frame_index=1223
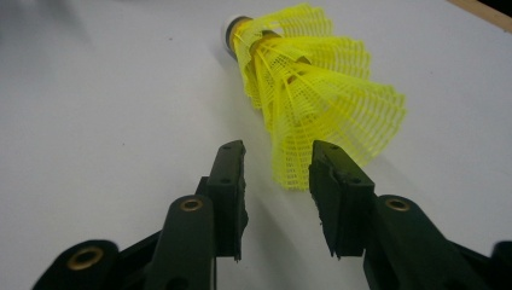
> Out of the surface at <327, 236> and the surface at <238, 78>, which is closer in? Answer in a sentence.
The nearer one is the surface at <327, 236>.
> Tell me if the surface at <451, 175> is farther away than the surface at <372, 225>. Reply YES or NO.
YES
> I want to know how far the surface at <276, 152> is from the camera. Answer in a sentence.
It's 5.2 inches away.
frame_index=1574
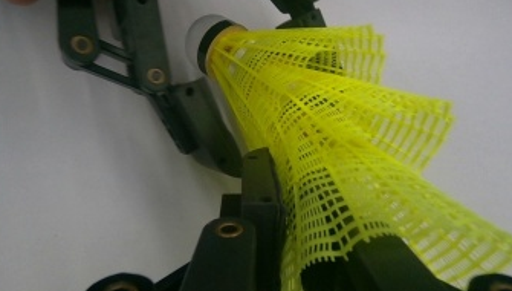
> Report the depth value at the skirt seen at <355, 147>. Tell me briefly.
Close to 3.5 inches.
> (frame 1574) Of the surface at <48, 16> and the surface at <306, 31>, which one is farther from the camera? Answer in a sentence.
That would be the surface at <48, 16>.
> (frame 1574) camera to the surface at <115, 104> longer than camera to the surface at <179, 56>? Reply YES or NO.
NO
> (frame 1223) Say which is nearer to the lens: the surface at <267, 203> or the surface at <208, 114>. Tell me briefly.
The surface at <267, 203>, I think.
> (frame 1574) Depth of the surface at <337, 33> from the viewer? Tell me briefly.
Estimated at 4.2 inches.
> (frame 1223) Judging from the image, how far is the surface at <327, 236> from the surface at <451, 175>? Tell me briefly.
4.6 inches
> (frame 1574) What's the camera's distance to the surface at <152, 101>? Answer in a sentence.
It's about 4.6 inches away.
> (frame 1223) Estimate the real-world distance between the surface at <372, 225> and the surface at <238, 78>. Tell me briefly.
Approximately 5.6 inches.
